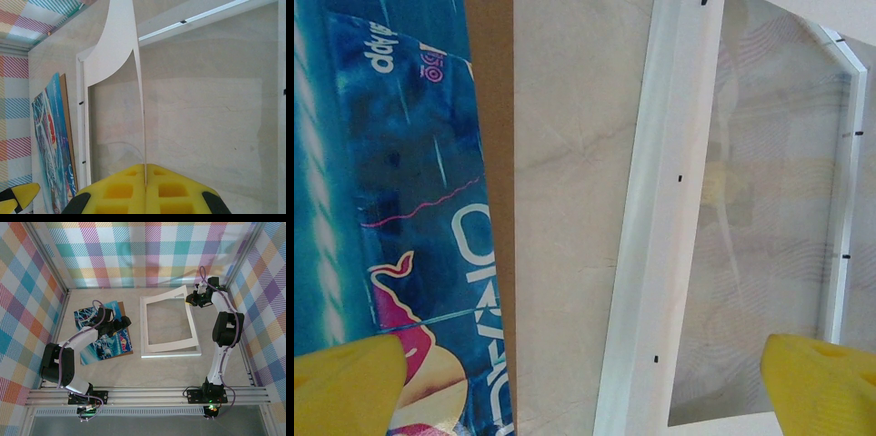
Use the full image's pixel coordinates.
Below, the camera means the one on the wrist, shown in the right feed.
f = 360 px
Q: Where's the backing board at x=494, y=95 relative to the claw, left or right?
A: left
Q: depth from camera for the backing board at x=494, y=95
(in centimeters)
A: 17.3
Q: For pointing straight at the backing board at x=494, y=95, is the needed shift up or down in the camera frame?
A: up
